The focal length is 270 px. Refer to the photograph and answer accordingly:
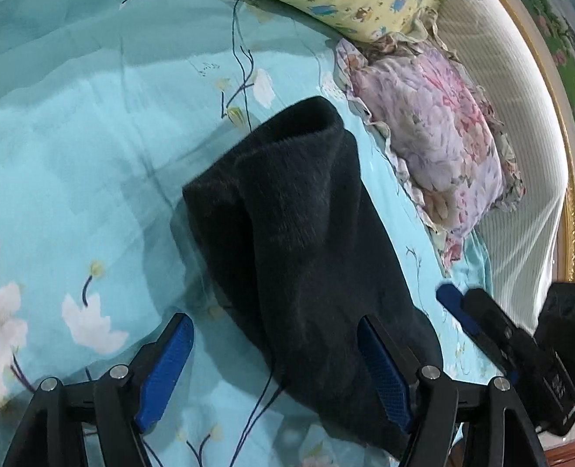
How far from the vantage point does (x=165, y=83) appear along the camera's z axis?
117 mm

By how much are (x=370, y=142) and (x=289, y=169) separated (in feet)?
0.883

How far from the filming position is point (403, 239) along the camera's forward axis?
1.059 feet

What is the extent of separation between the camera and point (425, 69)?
1.072 feet

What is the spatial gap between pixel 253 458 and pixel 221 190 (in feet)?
0.430

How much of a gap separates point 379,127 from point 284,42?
0.179 meters

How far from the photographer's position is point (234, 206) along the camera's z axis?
0.104 meters

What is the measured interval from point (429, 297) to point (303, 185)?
1.171ft

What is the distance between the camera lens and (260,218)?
9.5 centimetres

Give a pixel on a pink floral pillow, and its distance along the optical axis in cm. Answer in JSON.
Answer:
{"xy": [433, 136], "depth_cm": 35.1}

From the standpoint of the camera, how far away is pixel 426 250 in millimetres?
390

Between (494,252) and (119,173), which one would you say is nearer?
(119,173)

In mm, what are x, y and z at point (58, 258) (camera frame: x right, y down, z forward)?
(-79, 8, 68)

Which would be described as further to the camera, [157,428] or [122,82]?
[122,82]

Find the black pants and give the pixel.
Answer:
(302, 258)

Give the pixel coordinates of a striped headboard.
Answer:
[541,164]

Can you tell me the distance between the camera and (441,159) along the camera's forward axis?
0.365 metres

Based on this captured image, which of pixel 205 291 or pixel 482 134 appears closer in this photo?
pixel 205 291

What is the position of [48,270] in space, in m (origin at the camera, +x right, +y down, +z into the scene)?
(-0.082, 0.012, 0.064)

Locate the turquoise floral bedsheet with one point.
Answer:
[39, 127]

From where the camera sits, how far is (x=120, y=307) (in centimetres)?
8.2
